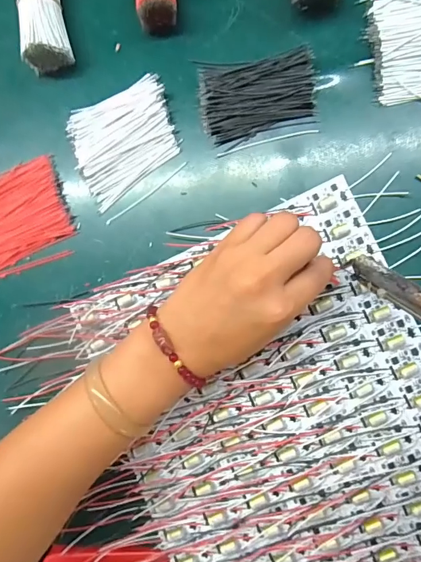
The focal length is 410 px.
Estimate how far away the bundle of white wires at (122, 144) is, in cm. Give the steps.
Edges: (77, 168), (172, 121)
Actual span: about 8.7 cm
Span in pixels = sqrt((172 - 77)^2 + (168 - 121)^2) = 106 px
Depth = focal length * actual span / span in pixels = 410 * 8.7 / 106 = 33.7 cm
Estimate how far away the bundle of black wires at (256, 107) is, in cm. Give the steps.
Edges: (198, 103), (315, 86)
Actual span: about 9.1 cm
Span in pixels = sqrt((315 - 198)^2 + (103 - 86)^2) = 118 px
Depth = focal length * actual span / span in pixels = 410 * 9.1 / 118 = 31.6 cm
